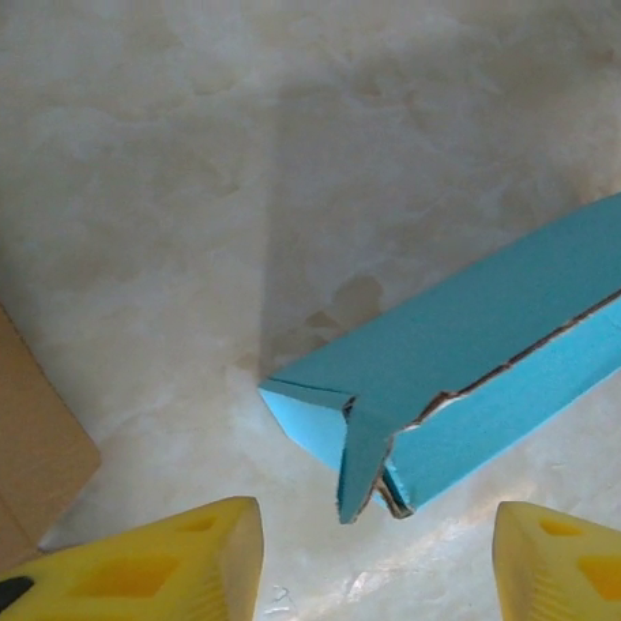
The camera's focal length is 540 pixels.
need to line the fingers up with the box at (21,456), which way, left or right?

left

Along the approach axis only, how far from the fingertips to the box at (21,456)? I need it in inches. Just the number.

3.3

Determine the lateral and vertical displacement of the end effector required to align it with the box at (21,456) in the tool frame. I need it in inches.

left 5.1; down 2.1

